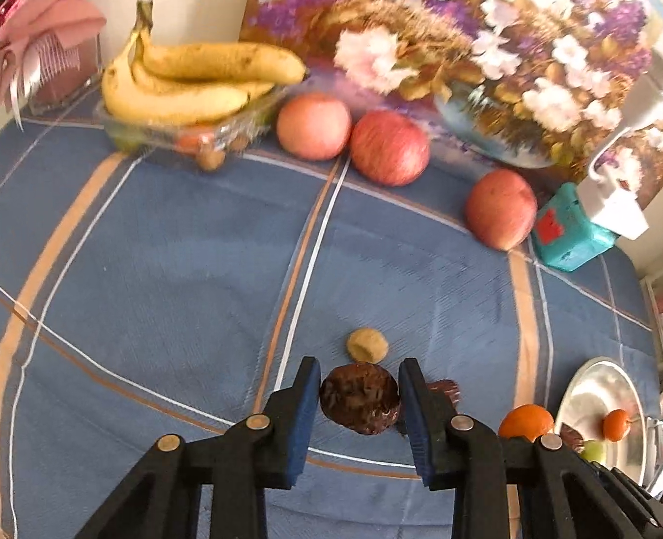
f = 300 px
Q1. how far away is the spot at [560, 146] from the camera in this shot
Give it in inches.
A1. 9.8 in

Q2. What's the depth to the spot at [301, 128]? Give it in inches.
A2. 9.6 in

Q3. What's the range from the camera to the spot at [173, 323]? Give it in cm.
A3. 17.6 cm

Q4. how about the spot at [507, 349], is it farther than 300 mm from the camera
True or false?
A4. false

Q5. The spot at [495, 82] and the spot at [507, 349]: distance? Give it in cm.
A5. 25.8 cm

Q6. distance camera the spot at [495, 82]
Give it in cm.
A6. 22.8 cm

